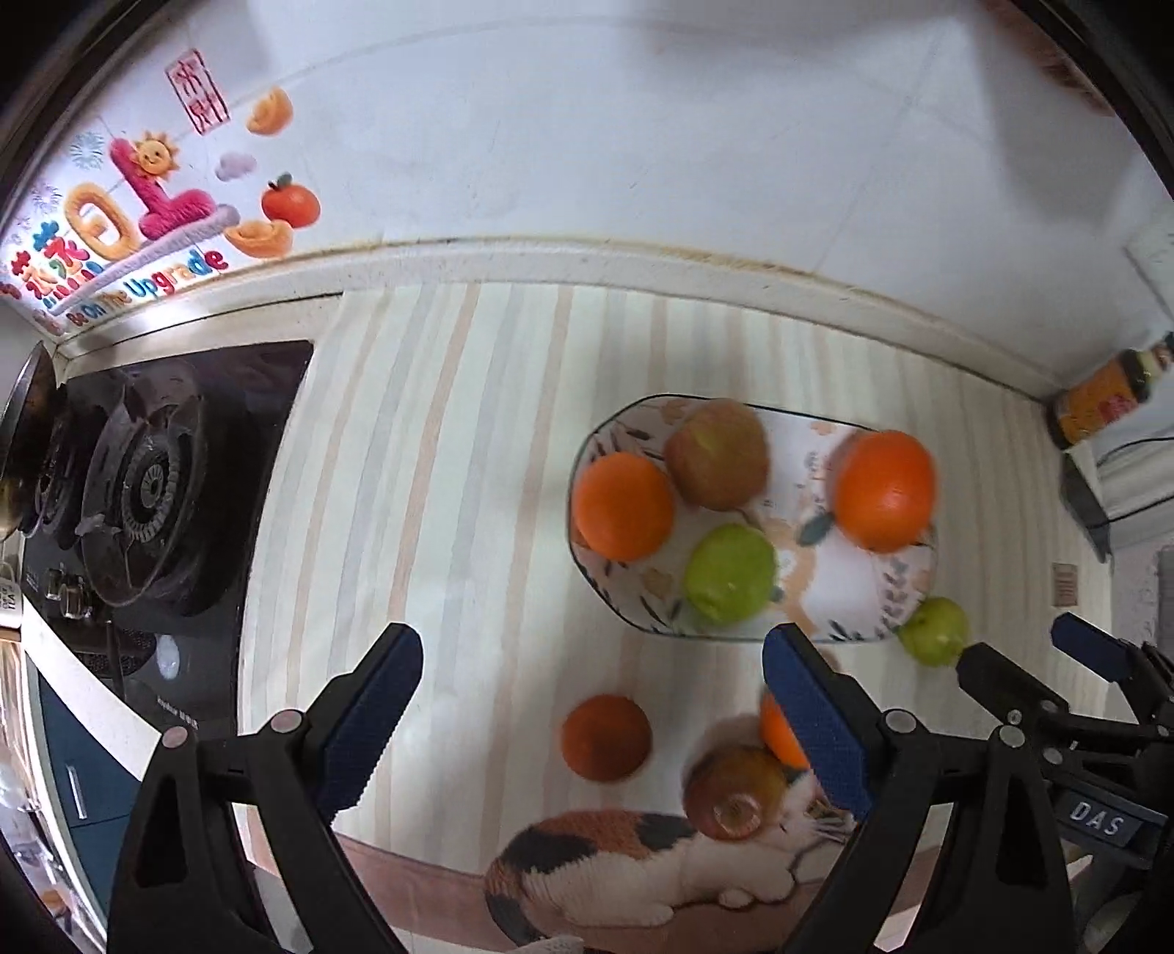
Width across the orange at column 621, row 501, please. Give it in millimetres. 57 mm
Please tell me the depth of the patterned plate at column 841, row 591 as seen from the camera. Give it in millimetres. 284 mm
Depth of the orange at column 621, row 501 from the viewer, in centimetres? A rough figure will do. 24 cm
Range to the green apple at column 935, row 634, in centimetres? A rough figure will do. 24 cm
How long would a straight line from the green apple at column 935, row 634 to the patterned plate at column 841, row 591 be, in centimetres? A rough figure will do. 8 cm
